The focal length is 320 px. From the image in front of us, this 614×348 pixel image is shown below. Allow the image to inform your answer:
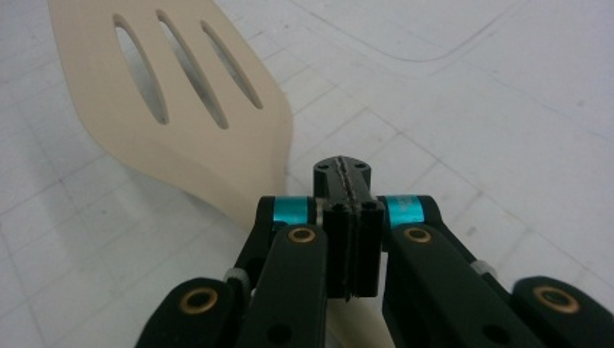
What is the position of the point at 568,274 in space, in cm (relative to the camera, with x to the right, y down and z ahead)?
(8.6, 3.3, 10.2)

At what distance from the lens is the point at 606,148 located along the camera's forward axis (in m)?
0.128

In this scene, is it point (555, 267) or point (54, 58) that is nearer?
point (555, 267)

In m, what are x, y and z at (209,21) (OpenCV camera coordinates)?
(-0.039, -0.061, 0.126)

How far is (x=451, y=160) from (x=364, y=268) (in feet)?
0.243

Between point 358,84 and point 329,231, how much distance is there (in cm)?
9.8

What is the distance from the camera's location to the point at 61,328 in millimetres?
98

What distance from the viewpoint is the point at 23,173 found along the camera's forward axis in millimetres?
129

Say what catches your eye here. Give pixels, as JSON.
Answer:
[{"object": "blade", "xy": [180, 109]}]

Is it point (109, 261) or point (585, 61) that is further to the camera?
point (585, 61)

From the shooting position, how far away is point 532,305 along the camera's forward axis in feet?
0.168

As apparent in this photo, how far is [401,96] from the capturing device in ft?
0.477

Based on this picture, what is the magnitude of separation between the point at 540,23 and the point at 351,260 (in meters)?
0.184

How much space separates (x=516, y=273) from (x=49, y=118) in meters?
0.201

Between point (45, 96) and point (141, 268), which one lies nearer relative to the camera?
point (141, 268)

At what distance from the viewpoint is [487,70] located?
0.154m

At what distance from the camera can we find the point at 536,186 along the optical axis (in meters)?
0.120

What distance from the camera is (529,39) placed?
0.165 metres
